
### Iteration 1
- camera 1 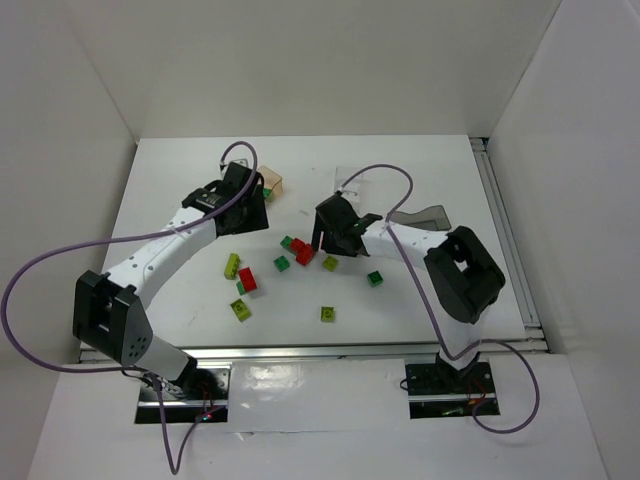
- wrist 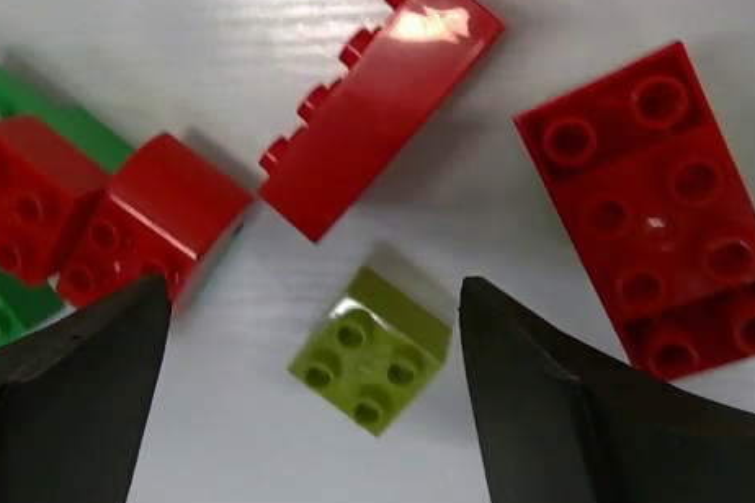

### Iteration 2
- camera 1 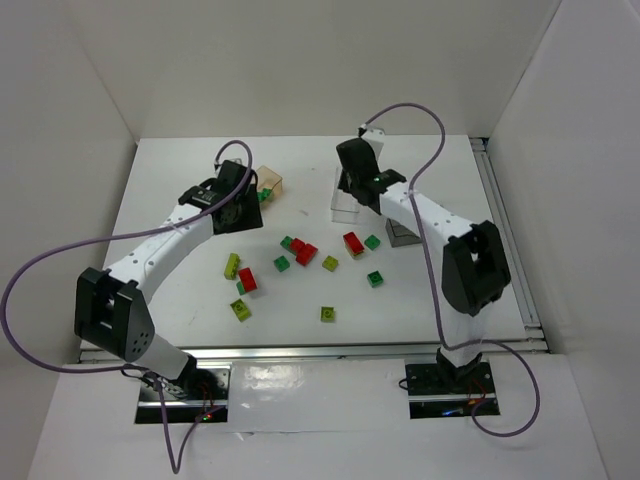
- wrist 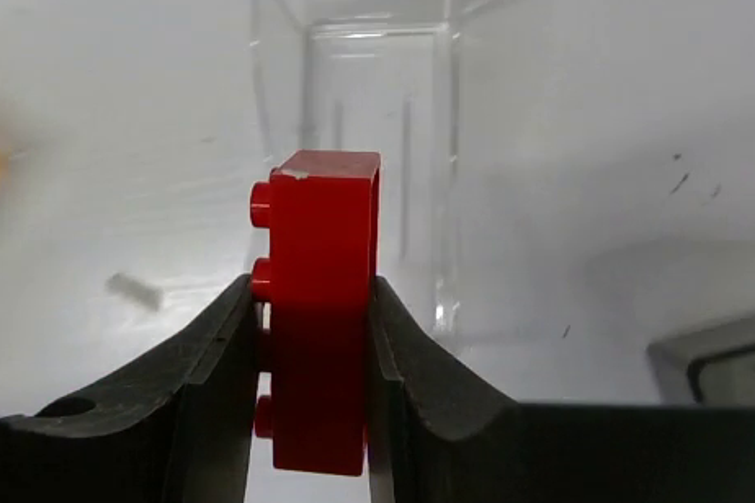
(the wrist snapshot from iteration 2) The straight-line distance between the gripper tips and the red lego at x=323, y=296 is 2.2 centimetres.
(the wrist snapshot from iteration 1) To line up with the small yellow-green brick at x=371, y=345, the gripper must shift right.
